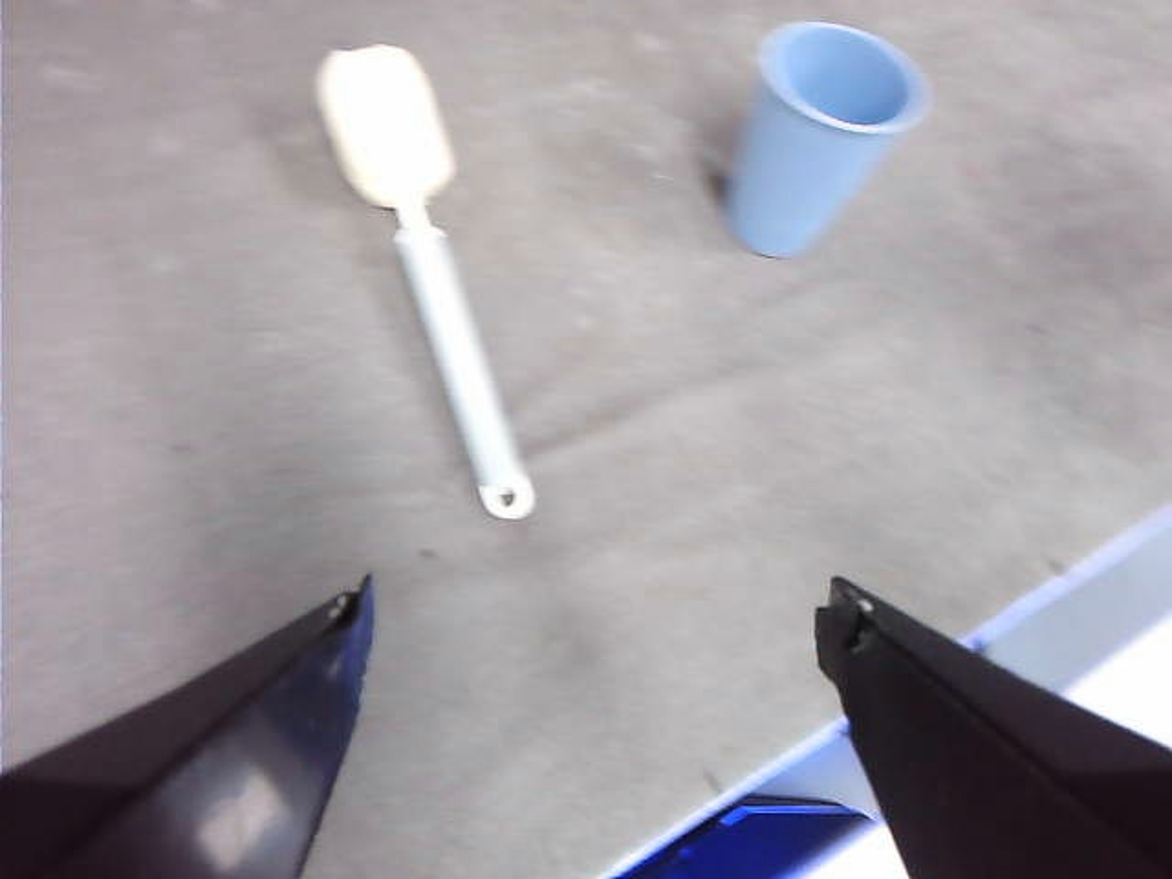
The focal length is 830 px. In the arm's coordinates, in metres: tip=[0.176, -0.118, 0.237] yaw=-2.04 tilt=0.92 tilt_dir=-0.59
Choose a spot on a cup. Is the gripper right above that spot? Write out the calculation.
Cup: at (839, 92)
Going straight down, the gripper lands at: (508, 815)
Gap right in the picture ≈ 0.151 m
Gap up in the picture ≈ 0.342 m
Picture right, in the arm's axes = (cos(yaw), sin(yaw)) = (cos(-2.04), sin(-2.04)) = (-0.452, -0.892)
Picture up, in the arm's axes = (-sin(yaw), cos(yaw)) = (0.892, -0.452)
Move = gap right · picture right + gap up · picture up = 0.151 · (-0.452, -0.892) + 0.342 · (0.892, -0.452) = (0.237, -0.289) m
Goal = tip + move = (0.176, -0.118) + (0.237, -0.289) = (0.413, -0.407) m
Length of the move = √(0.237² + (-0.289)²) = 0.374 m
Lined up (within 0.02 m)? 0.374 ≥ 0.02, so no
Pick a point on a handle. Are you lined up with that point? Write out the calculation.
Handle: at (506, 489)
Going straight down, the gripper lands at: (508, 815)
Gap right in the picture ≈ -0.009 m
Gap up in the picture ≈ 0.138 m
Picture right, in the arm's axes = (cos(yaw), sin(yaw)) = (cos(-2.04), sin(-2.04)) = (-0.452, -0.892)
Picture up, in the arm's axes = (-sin(yaw), cos(yaw)) = (0.892, -0.452)
Move = gap right · picture right + gap up · picture up = -0.009 · (-0.452, -0.892) + 0.138 · (0.892, -0.452) = (0.127, -0.054) m
Goal = tip + move = (0.176, -0.118) + (0.127, -0.054) = (0.303, -0.172) m
Length of the move = √(0.127² + (-0.054)²) = 0.138 m
Lined up (within 0.02 m)? 0.138 ≥ 0.02, so no
